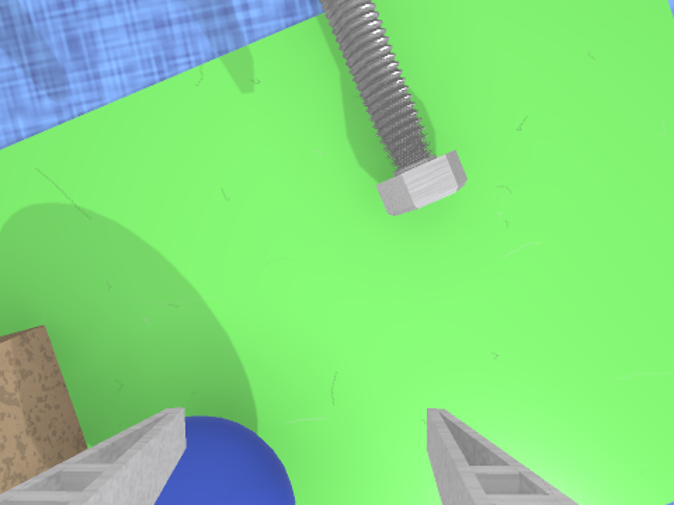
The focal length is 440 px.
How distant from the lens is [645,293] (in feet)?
0.54

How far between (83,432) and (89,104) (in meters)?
0.12

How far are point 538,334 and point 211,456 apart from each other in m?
0.12

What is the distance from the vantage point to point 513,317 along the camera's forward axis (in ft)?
0.54

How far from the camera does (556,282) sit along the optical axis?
0.538 feet

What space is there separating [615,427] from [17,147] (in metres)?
0.24

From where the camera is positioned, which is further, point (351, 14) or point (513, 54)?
point (513, 54)

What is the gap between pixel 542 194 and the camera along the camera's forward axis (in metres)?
0.16

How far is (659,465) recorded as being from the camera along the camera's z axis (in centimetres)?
17.2

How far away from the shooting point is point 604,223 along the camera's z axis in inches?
6.37

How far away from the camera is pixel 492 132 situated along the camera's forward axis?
158 millimetres

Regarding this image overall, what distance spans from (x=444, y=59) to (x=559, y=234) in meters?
0.08

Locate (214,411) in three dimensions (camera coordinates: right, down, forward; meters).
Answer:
(-0.047, 0.061, 0.168)

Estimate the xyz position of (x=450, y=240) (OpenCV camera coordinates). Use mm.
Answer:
(41, -4, 162)

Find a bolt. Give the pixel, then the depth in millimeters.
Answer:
[391, 110], 140 millimeters

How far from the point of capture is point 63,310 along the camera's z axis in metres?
0.16
